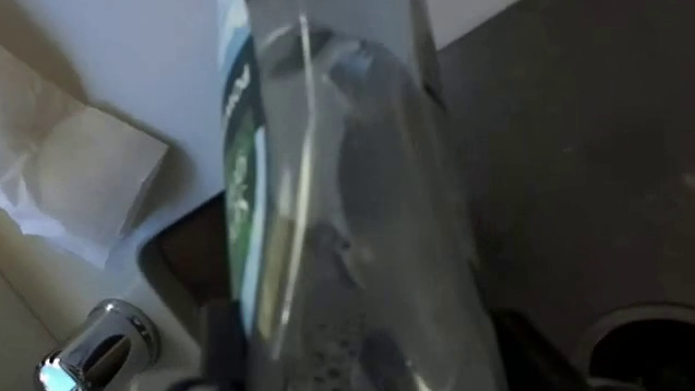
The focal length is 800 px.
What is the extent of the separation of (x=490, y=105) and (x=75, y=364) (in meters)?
0.233

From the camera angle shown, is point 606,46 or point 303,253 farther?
point 606,46

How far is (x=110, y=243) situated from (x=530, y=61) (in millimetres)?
193

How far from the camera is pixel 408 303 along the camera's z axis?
15.1cm

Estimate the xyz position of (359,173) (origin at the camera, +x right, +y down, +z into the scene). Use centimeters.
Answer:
(0.2, -0.4, 16.2)

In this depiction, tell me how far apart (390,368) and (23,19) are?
11.65 inches

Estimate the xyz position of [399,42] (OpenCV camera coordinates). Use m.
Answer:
(0.010, -0.032, 0.177)

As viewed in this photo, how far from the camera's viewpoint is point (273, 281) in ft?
0.506

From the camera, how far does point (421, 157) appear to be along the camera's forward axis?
166 mm

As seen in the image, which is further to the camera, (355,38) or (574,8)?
(574,8)

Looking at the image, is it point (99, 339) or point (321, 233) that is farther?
point (99, 339)

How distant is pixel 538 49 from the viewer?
30.2 cm

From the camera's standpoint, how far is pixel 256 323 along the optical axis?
0.151m

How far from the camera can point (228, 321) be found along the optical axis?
0.487ft

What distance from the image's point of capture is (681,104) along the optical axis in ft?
0.988

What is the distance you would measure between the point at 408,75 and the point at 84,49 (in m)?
0.235

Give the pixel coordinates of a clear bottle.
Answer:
(342,153)

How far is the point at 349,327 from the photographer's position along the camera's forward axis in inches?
5.85
